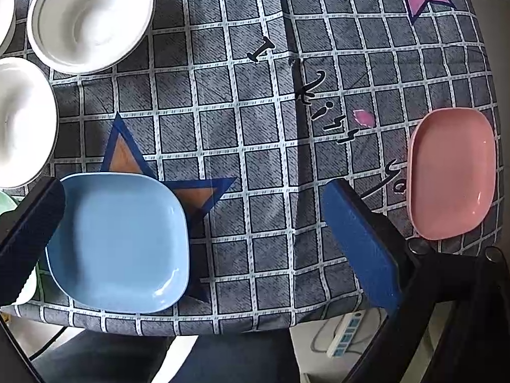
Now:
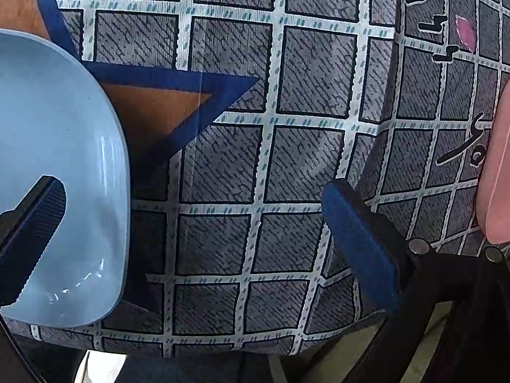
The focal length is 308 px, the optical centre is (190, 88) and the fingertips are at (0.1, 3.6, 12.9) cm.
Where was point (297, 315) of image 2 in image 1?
[288, 297]
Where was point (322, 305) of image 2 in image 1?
[299, 287]
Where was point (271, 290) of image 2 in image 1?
[268, 282]
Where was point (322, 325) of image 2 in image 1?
[303, 301]
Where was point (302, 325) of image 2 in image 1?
[292, 303]
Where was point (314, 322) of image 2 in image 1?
[297, 299]
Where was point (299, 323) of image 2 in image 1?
[291, 302]
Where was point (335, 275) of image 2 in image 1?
[301, 268]
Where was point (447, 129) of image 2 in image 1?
[361, 177]
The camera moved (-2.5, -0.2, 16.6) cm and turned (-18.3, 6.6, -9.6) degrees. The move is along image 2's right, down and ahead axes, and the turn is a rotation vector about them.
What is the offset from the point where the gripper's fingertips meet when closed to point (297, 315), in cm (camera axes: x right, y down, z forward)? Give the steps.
Same point in image 1: (288, 297)
Lens distortion: too large to triangulate
Depth ≈ 13.5 cm
Right of the camera ≈ 6.2 cm
Down from the camera ≈ 13.2 cm
Offset = (right, down, depth) - fingertips = (6.2, 13.2, 13.5) - (0.1, 3.6, 12.9) = (6.1, 9.6, 0.6) cm
Is that point where the fingertips would close? no
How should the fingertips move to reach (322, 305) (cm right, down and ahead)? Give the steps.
Same point in image 1: (299, 287)
Lens distortion: too large to triangulate
Depth ≈ 13.6 cm
Right of the camera ≈ 7.8 cm
Down from the camera ≈ 12.8 cm
Offset = (right, down, depth) - fingertips = (7.8, 12.8, 13.6) - (0.1, 3.6, 12.9) = (7.7, 9.2, 0.7) cm
Is that point where the fingertips would close? no
